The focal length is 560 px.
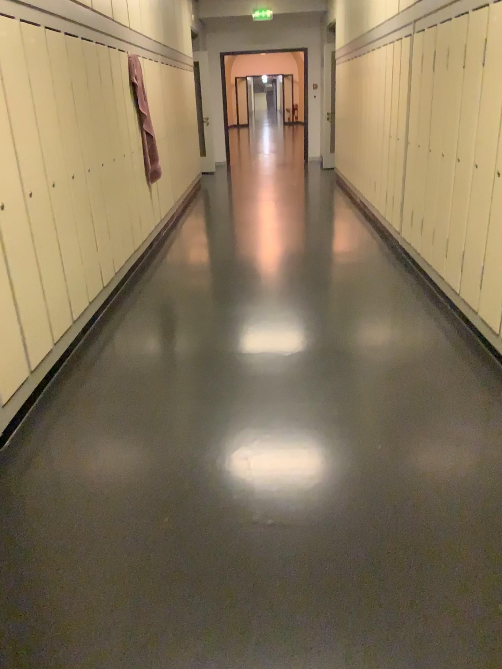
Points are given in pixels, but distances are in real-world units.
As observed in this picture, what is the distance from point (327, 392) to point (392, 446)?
524 mm

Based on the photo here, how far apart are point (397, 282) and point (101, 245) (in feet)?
7.27

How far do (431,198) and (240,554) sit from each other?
9.66ft

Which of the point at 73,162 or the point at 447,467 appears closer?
the point at 447,467

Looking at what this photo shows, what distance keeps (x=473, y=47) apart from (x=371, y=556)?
9.05 feet

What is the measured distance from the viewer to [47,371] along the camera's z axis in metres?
3.03

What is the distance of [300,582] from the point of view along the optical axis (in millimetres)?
1698

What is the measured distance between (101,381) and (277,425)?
3.39ft

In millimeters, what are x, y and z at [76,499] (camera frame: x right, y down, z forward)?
(-656, 648, 2102)

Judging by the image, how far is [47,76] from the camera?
9.73ft

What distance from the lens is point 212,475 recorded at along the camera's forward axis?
2.21m

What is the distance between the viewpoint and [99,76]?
3988 millimetres

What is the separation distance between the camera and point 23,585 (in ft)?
5.69

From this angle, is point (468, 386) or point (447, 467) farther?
point (468, 386)

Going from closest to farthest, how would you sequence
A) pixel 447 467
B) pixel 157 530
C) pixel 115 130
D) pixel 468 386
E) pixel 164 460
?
pixel 157 530 < pixel 447 467 < pixel 164 460 < pixel 468 386 < pixel 115 130

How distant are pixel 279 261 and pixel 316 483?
3018 mm

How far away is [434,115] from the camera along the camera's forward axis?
3.80 meters

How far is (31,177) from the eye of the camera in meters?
2.70

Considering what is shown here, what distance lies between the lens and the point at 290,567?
5.77 ft

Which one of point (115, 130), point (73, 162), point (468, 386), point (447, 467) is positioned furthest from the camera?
point (115, 130)

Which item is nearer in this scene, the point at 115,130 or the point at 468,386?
the point at 468,386

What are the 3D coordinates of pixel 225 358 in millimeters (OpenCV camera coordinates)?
(-143, 176, 3178)

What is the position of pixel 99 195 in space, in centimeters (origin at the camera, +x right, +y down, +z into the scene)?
(-106, -92, 391)
